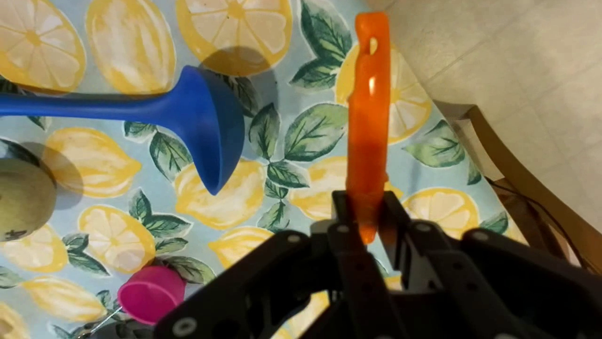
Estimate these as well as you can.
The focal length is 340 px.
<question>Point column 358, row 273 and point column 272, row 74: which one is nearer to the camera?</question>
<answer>Point column 358, row 273</answer>
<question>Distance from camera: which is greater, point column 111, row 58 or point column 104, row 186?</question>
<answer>Point column 104, row 186</answer>
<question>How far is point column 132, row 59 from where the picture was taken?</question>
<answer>0.248 m</answer>
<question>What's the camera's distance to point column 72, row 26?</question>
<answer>0.241 m</answer>
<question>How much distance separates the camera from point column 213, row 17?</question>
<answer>0.229 m</answer>
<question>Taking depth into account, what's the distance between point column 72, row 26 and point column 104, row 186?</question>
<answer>0.132 m</answer>
